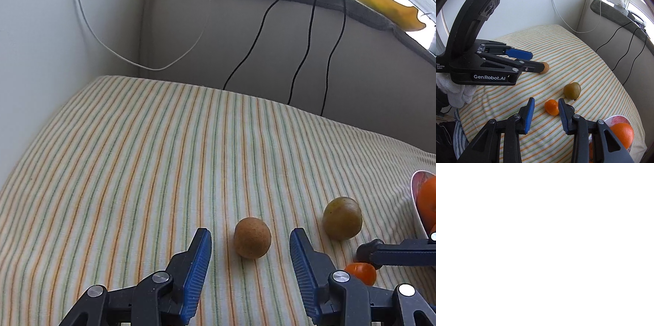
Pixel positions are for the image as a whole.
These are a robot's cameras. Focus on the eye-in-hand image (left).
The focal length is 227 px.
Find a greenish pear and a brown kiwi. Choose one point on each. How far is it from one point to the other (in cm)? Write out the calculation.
Greenish pear: at (342, 218), depth ~ 15.9 cm
Brown kiwi: at (251, 237), depth ~ 13.5 cm
Gap across the image ~ 6.8 cm
Depth gap = 15.9 - 13.5 = 2.4 cm
Straight-line distance = sqrt(gap across the image**2 + depth gap**2) = sqrt(6.8**2 + 2.4**2) = 7.2 cm
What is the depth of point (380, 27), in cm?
32.7
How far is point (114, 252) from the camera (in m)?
0.12
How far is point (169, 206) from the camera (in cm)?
15.1
